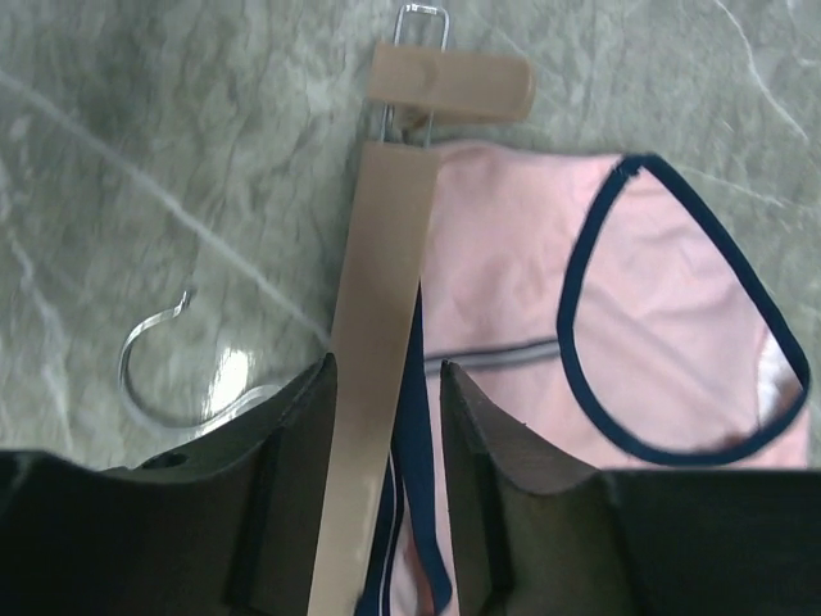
<question>Would the underwear at column 599, row 304 have a bigger row number than the hook at column 141, row 413 in an image array where row 0 is the top?</question>
<answer>no</answer>
<question>Which side of the image centre has room free of the hook at column 141, row 413, left or right?</question>
<answer>right</answer>
<question>If the hook at column 141, row 413 tows the underwear at column 599, row 304 behind it, which way is the pair heading in the image, right or left?</question>
<answer>left</answer>
